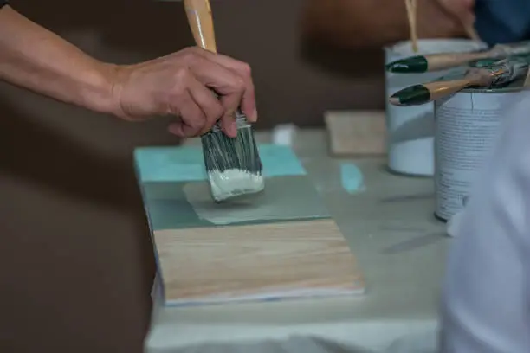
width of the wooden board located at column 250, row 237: 0.2 m
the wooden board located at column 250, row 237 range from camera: 1.1 m
